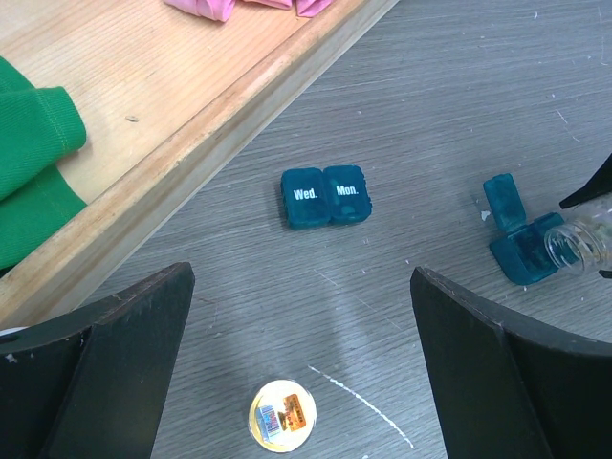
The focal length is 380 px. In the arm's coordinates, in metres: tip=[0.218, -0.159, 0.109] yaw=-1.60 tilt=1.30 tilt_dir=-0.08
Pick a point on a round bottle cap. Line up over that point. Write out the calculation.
Round bottle cap: pixel (283, 410)
Spot straight below the gripper: (272, 318)
Error right in the image ≈ 0.007 m
Error up in the image ≈ -0.053 m
Image right, in the arm's axes = (cos(yaw), sin(yaw)) = (cos(-1.60), sin(-1.60)) = (-0.029, -1.000)
Image up, in the arm's axes = (-sin(yaw), cos(yaw)) = (1.000, -0.029)
Move = error right * image right + error up * image up = 0.007 * (-0.029, -1.000) + (-0.053) * (1.000, -0.029) = (-0.053, -0.005) m
Target = tip + move = (0.218, -0.159) + (-0.053, -0.005) = (0.165, -0.164) m
Distance to move = sqrt((-0.053)^2 + (-0.005)^2) = 0.053 m
Lined up to begin with (within 0.02 m)? 0.053 >= 0.02, so no
